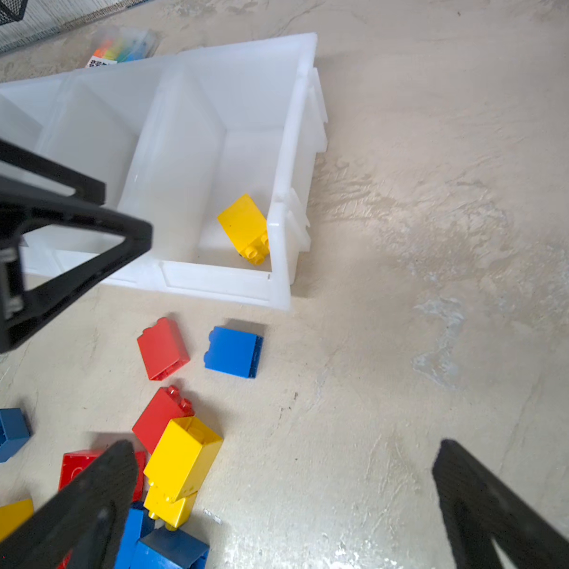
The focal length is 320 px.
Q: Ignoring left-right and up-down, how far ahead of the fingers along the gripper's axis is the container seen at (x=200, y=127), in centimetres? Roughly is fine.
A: around 25 cm
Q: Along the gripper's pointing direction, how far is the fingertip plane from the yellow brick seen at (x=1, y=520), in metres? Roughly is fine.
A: around 0.09 m
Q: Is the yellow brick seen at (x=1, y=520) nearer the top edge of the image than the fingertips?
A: no
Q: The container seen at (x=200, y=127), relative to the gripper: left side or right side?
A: left
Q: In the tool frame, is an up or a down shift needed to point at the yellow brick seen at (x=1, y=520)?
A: down
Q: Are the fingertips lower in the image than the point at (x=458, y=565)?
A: no
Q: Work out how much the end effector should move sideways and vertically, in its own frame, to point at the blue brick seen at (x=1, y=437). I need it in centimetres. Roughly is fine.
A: 26 cm to the left, 16 cm down
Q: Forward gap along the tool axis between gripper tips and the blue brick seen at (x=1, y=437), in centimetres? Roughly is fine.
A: around 14 cm
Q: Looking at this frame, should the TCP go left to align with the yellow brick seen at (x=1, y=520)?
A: yes
